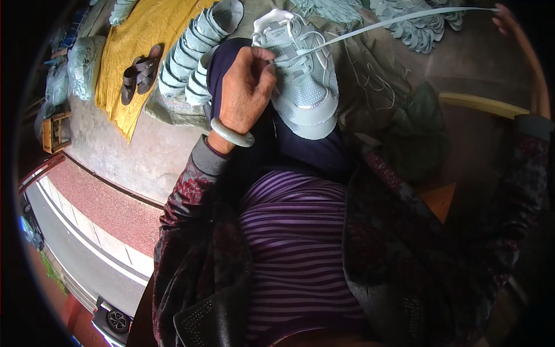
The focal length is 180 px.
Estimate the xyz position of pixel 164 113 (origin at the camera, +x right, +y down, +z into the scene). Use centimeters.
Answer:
(-55.3, -25.5, 60.7)

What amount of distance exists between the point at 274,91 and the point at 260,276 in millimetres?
279

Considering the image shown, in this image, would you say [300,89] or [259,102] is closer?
[259,102]

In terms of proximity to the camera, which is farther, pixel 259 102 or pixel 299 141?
pixel 299 141

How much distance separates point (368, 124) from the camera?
759mm

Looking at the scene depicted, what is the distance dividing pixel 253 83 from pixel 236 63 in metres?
0.036

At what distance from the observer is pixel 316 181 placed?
1.073 feet

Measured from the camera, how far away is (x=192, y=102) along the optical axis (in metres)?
0.549

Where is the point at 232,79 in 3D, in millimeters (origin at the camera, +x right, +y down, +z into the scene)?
(-73, -116, 196)

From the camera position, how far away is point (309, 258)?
190 millimetres

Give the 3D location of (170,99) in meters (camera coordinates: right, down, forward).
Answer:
(-0.521, -0.311, 0.595)

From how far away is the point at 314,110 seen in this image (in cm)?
26.4

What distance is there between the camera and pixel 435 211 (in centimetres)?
53.6

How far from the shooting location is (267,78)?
0.215 metres

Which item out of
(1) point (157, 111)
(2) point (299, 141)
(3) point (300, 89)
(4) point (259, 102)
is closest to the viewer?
(4) point (259, 102)

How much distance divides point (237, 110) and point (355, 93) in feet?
2.204

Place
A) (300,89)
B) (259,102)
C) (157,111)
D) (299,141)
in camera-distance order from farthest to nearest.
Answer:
(157,111)
(299,141)
(300,89)
(259,102)

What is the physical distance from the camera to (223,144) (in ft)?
0.762

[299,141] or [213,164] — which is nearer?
[213,164]

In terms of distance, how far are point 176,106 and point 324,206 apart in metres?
0.738

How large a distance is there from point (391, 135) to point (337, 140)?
1.862ft

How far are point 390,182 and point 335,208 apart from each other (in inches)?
4.94

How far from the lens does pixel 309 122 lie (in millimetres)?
280
